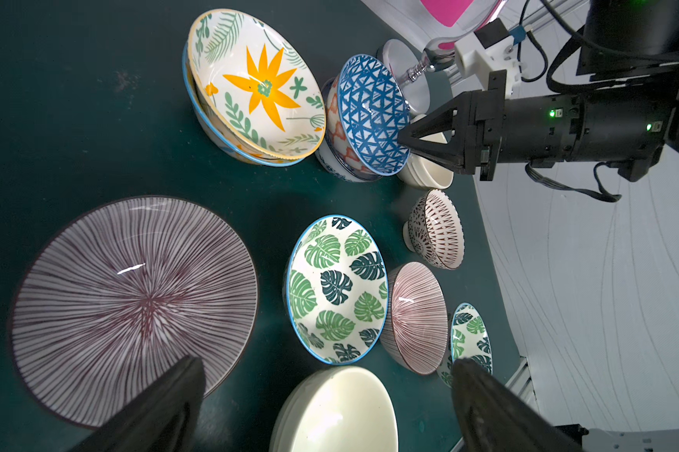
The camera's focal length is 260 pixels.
Q1. how far from the blue-rimmed bowl at [336, 289] are the gripper tips right now
A1. My estimate: 185 millimeters.

Q2. What is the Euclidean distance from the gripper fingertips to the pink-striped bowl at [416, 326]?
A2. approx 274 millimeters

